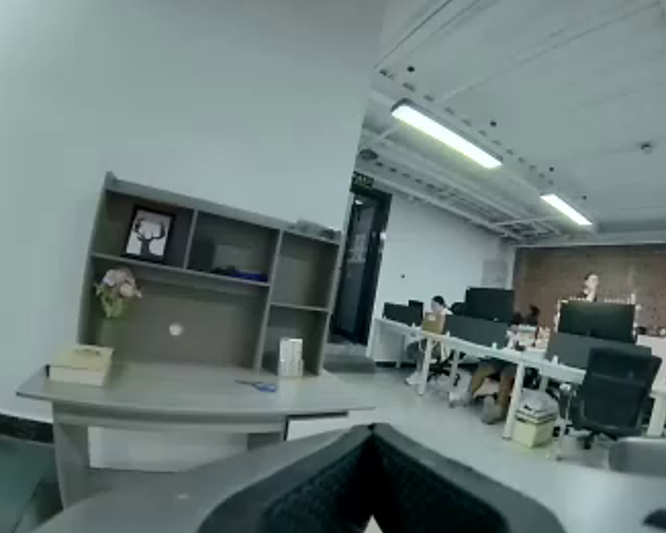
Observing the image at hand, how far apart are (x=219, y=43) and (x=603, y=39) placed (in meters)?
2.234

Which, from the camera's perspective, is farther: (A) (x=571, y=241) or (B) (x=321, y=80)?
(A) (x=571, y=241)

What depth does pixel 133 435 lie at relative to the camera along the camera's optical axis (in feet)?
3.270

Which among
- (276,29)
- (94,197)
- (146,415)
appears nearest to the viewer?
(146,415)

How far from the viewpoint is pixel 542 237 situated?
15.596 feet

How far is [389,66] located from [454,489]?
2787mm

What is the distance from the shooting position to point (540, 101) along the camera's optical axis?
2.085m

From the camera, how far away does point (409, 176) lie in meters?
4.282

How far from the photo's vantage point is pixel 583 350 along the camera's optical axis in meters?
1.819

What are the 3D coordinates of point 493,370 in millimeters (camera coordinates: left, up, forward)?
(-1683, -1104, 2900)

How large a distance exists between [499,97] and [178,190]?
253.4cm

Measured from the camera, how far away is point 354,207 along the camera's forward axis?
4891 mm

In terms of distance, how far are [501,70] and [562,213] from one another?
126.22 inches

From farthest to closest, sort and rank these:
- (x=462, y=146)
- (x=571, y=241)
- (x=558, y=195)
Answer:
1. (x=571, y=241)
2. (x=558, y=195)
3. (x=462, y=146)

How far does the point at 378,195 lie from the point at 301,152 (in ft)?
11.351

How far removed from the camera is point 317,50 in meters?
1.332

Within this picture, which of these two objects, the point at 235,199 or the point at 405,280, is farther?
the point at 405,280

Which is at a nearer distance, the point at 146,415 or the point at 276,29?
the point at 146,415

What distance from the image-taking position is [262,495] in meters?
0.061

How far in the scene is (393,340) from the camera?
4.444 m

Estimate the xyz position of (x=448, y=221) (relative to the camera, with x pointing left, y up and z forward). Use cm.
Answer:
(-190.7, 76.1, 488.7)

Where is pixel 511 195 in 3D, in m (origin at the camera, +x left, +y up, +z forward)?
(-2.546, 1.054, 3.963)

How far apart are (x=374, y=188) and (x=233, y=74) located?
11.848 ft
